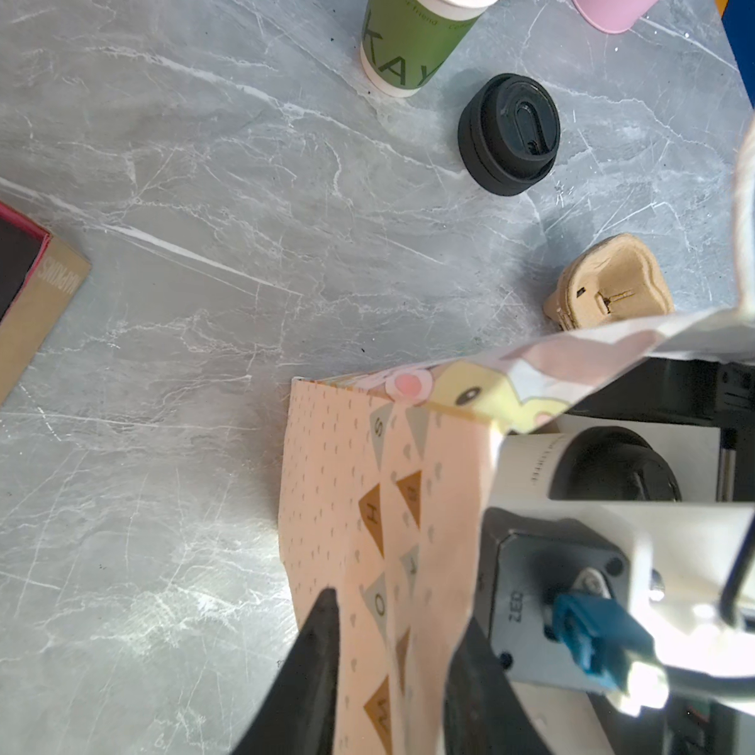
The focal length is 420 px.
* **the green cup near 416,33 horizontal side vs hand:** Right
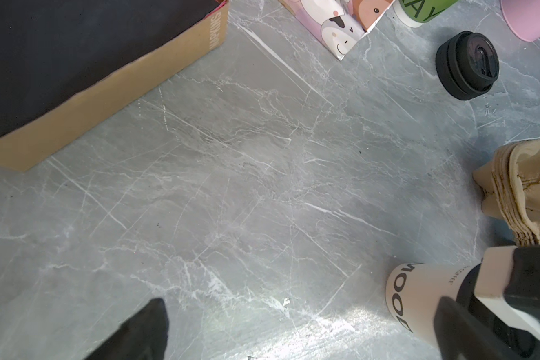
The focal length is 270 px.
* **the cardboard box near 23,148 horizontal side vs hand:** Left
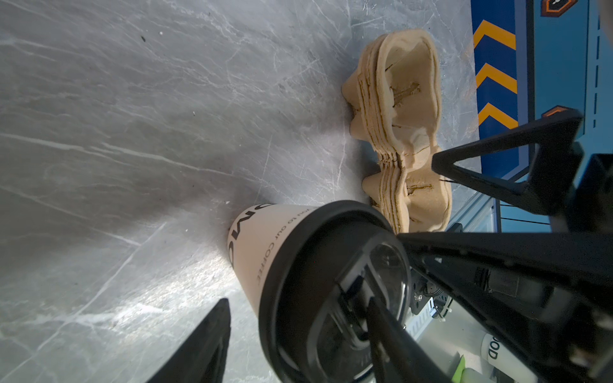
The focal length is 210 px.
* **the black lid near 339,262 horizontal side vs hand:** Right
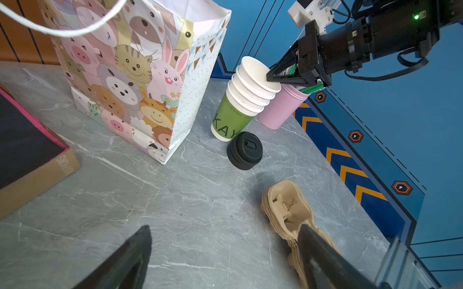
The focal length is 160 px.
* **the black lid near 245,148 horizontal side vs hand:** Right
